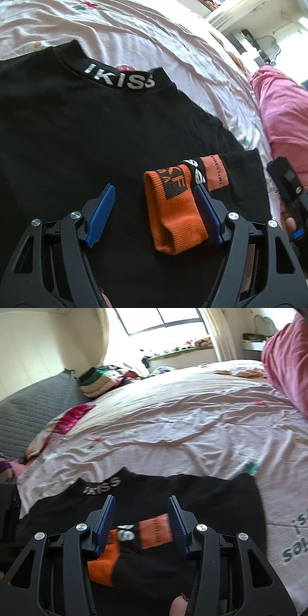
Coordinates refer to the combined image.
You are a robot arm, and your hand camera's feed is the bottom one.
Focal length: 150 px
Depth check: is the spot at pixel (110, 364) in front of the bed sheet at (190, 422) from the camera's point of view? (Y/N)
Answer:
N.
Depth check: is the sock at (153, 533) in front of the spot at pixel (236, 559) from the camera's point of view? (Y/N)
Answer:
N.
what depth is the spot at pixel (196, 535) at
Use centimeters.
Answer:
I'd say 7.3 centimeters.
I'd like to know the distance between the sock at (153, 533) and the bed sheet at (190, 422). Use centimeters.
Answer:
Just about 30.9 centimeters.
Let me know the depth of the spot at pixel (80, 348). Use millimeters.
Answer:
1918 millimeters or so.
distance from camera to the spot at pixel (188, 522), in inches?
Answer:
It's about 3.3 inches away.
